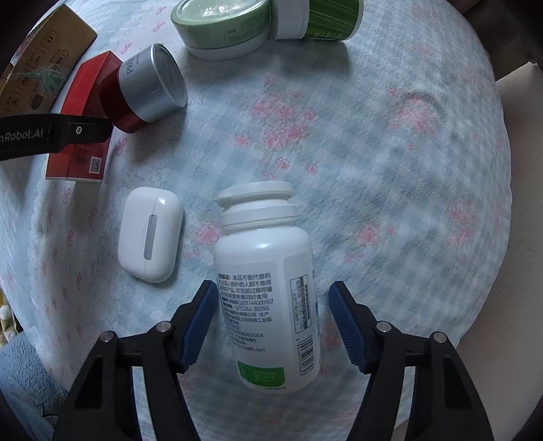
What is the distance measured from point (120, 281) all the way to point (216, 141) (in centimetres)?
12.4

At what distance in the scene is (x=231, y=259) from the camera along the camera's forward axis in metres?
0.088

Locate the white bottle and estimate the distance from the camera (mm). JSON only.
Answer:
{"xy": [267, 291], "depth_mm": 85}

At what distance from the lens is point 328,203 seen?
0.400 feet

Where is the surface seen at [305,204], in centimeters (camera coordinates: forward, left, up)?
(12.2, -2.0, 1.6)

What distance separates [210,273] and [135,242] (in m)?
0.053

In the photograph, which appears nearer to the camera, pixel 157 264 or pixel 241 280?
pixel 241 280

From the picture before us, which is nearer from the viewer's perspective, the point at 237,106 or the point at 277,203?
the point at 277,203

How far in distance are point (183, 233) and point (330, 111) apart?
0.123 metres

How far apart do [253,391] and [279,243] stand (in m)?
0.133

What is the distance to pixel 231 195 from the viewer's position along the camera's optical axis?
93 millimetres

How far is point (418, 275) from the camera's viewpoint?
12.6cm

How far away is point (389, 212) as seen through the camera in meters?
0.122

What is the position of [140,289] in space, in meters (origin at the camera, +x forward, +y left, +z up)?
(0.125, 0.094, -0.041)

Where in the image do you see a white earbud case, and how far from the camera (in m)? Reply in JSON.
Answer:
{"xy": [149, 233], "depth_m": 0.109}

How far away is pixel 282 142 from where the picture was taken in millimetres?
119

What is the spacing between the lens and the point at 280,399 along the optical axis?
5.22 inches

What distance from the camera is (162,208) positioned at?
109 mm

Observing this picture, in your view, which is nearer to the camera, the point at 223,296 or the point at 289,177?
the point at 223,296
